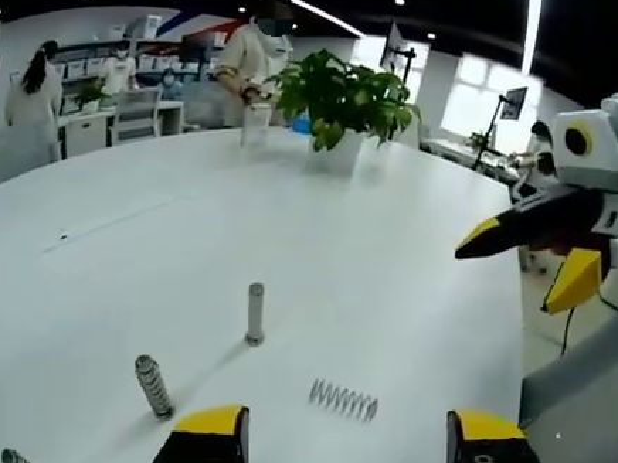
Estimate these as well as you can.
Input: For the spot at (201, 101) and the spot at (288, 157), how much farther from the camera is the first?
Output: Roughly 1539 millimeters
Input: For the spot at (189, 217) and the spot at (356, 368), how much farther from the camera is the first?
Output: Roughly 213 millimeters
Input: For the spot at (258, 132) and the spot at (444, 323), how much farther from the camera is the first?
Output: Roughly 613 millimeters
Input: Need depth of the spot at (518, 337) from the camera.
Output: Roughly 292 millimeters
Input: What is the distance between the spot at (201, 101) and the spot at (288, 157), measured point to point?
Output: Roughly 2044 millimeters
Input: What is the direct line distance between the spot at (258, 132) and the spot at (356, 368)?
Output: Roughly 834 millimeters
